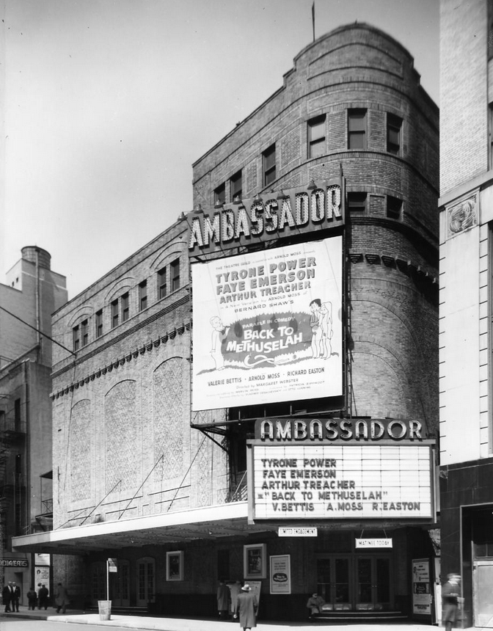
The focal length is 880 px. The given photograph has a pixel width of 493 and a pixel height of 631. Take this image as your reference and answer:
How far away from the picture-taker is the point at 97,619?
3769 cm

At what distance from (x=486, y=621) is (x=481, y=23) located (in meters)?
18.9

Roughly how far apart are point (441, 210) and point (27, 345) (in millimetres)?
44725

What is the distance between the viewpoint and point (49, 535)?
4103cm

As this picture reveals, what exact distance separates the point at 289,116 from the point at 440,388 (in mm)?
13396

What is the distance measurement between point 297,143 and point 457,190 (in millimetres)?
8068

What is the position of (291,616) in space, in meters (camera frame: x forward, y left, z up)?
(31.94, -1.64, -10.98)

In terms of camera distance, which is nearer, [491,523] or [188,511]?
[491,523]

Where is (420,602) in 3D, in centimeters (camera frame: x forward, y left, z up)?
(2997, -596, -982)

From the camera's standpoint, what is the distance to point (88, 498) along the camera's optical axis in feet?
153

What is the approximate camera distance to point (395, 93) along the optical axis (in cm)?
3438

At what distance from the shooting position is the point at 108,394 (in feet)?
150

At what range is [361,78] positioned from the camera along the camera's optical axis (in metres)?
34.0

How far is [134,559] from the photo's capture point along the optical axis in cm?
4262

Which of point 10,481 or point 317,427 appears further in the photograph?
point 10,481

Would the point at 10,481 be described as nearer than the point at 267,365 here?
No

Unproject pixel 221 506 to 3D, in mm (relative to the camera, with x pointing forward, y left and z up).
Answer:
(30297, 875, -6608)

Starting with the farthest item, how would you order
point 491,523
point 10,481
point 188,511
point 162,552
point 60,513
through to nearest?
point 10,481
point 60,513
point 162,552
point 188,511
point 491,523

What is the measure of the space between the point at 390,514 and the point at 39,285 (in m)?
46.2

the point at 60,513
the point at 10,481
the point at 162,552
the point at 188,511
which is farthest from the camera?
the point at 10,481

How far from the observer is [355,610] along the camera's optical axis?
101 feet

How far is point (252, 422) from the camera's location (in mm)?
33562

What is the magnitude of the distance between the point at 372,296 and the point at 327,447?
683 cm
